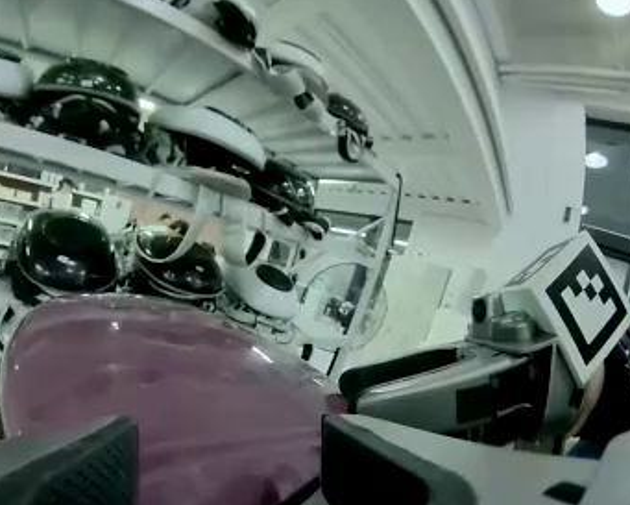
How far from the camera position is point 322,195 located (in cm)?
608.6

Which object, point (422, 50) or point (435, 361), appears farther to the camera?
point (422, 50)

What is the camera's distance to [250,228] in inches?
32.44

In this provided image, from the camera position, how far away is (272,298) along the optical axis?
1037mm

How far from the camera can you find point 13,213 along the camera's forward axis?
9.484 ft

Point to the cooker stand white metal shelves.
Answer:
(61, 6)

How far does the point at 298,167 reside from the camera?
1735 millimetres

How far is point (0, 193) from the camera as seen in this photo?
8.838 feet

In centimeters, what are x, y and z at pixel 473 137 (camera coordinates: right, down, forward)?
(127.2, -88.9, 213.6)

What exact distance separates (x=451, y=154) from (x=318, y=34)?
162.3cm

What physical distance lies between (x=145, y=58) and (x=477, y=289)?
4.38 m

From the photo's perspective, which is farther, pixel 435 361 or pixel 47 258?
pixel 47 258

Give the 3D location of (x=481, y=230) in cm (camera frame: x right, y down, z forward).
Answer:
(246.4, -34.9, 411.7)

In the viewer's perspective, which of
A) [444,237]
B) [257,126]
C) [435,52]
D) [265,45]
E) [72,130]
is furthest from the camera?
[444,237]

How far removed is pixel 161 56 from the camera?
28.36 inches

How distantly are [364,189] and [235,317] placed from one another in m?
4.83

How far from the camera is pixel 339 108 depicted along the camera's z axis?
1.12 meters

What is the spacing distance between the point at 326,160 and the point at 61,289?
129.6 centimetres
